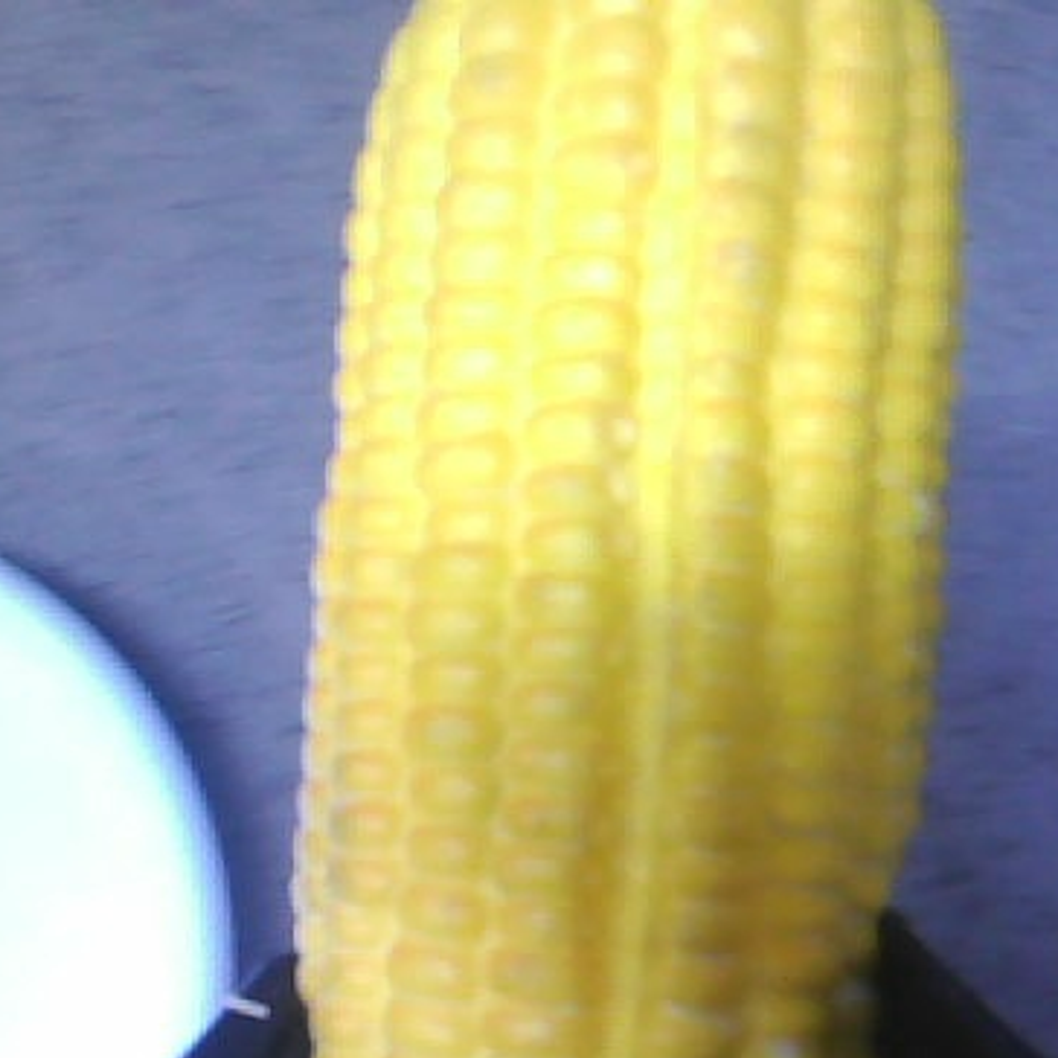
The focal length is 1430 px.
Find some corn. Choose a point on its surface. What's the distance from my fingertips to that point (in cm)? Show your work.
Where the fingertips would meet: pixel (605, 1056), depth ≈ 11.7 cm
Corn: pixel (626, 574), depth ≈ 9.1 cm
Forward = object depth - fingertip depth = 9.1 - 11.7 = -2.6 cm
Right of the fingertips ≈ 0.1 cm
Down from the fingertips ≈ -3.8 cm
Distance = sqrt(forward^2 + right^2 + down^2) = sqrt((-2.6)^2 + 0.1^2 + (-3.8)^2) = 4.6 cm
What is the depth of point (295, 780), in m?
0.27
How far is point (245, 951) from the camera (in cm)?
26.5
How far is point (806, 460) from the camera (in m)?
0.10
